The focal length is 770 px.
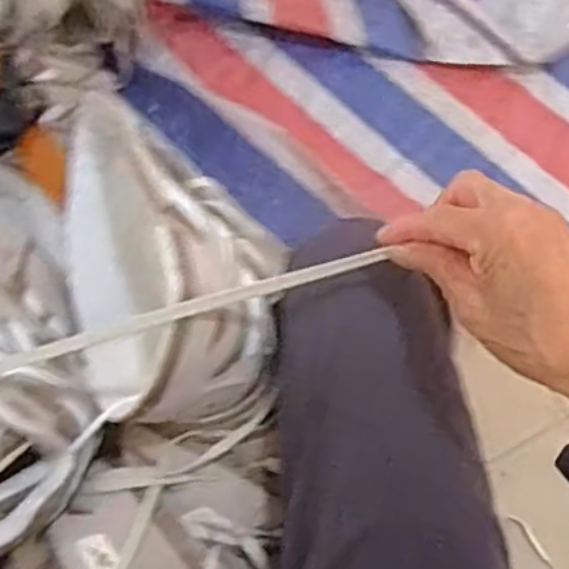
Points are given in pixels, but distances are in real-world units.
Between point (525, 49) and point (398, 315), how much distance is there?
74.2 centimetres

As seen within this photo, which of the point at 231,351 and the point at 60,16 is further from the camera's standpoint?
the point at 60,16

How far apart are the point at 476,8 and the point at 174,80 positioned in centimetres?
41.4

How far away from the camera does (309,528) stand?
0.445m

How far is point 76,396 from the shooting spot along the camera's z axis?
52.7cm

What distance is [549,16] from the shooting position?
1.046 meters

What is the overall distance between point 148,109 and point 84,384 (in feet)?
1.994

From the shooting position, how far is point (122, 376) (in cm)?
54.7

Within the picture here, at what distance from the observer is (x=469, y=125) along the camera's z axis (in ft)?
3.341

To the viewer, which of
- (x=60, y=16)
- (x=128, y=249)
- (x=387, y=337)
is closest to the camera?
(x=387, y=337)

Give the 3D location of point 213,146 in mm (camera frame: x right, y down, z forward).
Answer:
(-89, -176, 1034)

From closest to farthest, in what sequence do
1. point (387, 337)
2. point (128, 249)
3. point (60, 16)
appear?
1. point (387, 337)
2. point (128, 249)
3. point (60, 16)

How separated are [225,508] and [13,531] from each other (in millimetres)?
132

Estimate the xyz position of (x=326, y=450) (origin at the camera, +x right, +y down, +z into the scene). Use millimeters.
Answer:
(25, 96, 441)

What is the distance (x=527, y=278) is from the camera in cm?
33.8

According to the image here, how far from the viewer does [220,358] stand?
456 mm

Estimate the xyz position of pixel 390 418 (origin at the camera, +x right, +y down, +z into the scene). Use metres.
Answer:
(0.062, 0.078, 0.443)

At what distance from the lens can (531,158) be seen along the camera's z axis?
0.984 m

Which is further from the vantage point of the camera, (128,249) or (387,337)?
(128,249)

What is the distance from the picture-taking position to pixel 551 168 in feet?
3.251

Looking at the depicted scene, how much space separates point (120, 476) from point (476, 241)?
287mm

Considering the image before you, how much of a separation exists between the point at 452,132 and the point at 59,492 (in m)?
0.706
